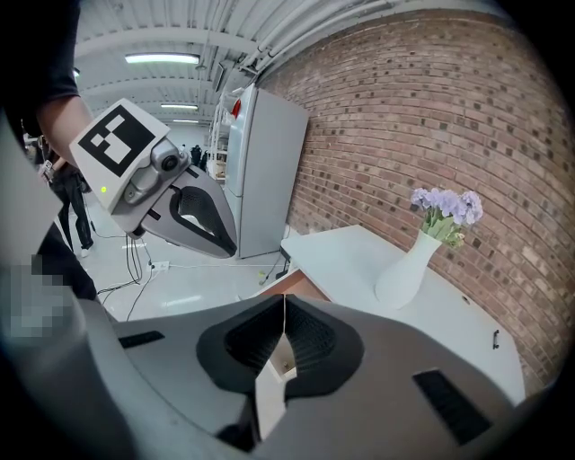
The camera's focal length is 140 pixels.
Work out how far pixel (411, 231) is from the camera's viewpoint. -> Depth: 58.8cm.
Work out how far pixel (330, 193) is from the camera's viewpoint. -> Depth: 103.7cm.
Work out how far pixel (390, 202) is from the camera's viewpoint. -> Depth: 67.6cm.
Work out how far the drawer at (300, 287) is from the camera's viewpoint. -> Depth: 59.7cm.
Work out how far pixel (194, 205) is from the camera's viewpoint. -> Depth: 15.8cm.
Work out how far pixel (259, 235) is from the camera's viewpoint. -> Depth: 137.4cm.
